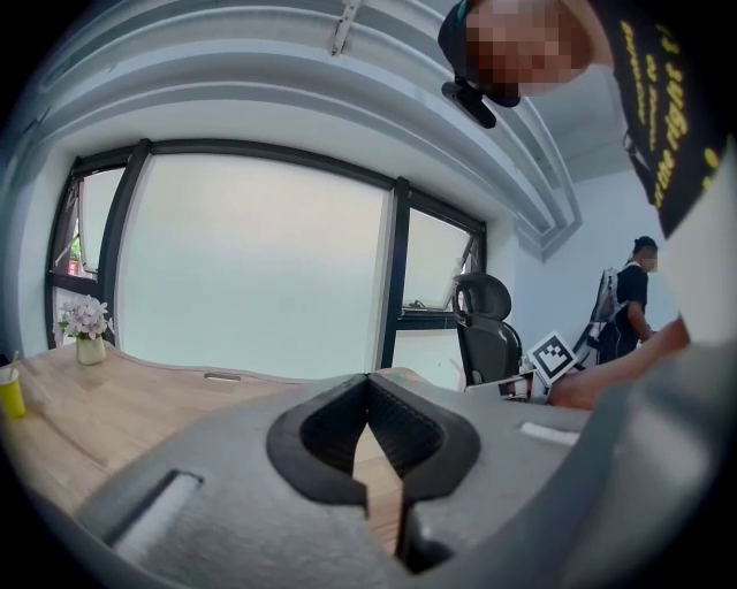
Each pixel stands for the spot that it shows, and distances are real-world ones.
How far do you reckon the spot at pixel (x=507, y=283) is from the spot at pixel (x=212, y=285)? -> roughly 191.3 centimeters
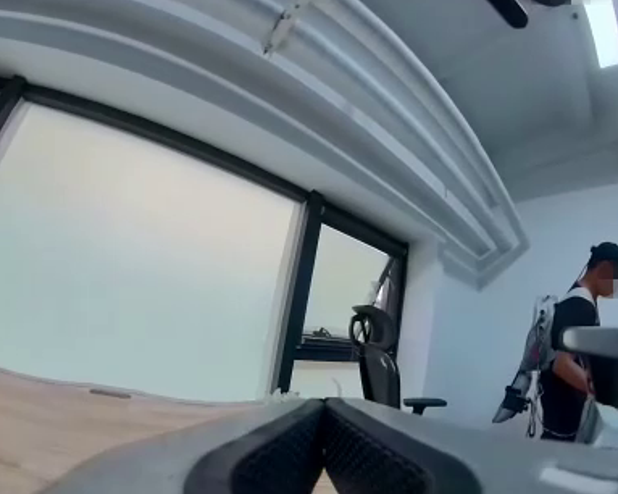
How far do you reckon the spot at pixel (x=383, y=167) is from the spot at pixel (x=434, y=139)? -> roughly 34.0 centimeters
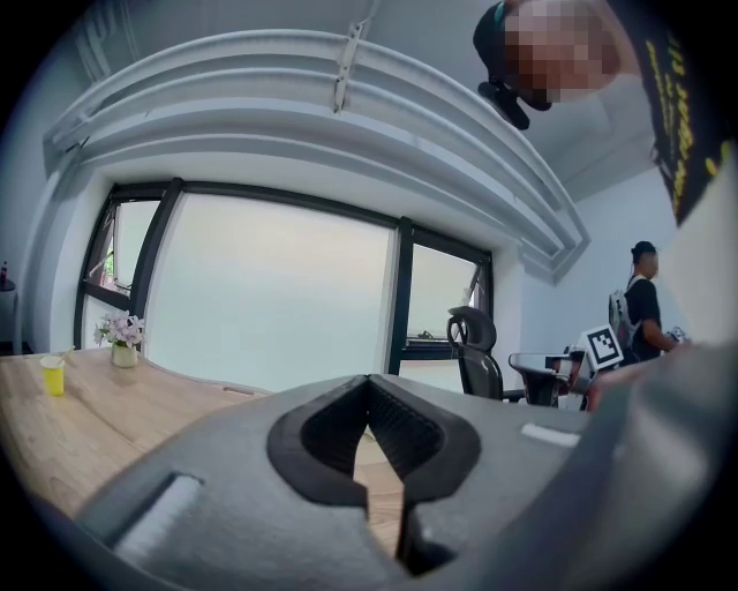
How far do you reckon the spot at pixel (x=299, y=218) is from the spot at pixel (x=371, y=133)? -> roughly 66.9 centimeters
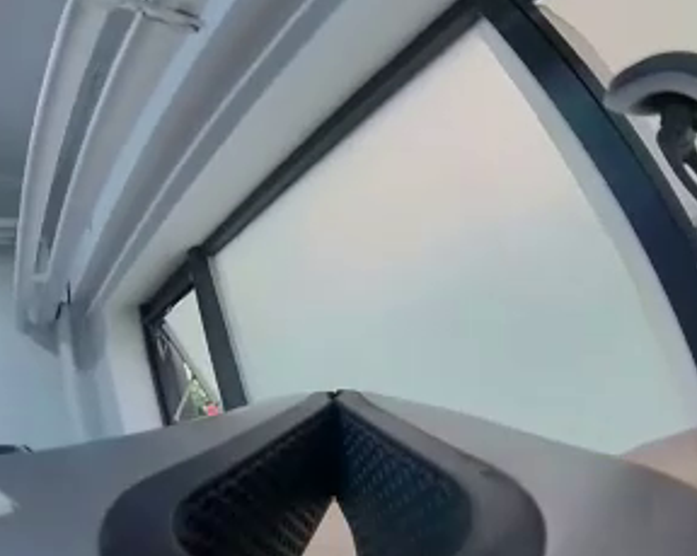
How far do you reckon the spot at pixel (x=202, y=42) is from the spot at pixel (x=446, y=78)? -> roughly 76.0 centimeters
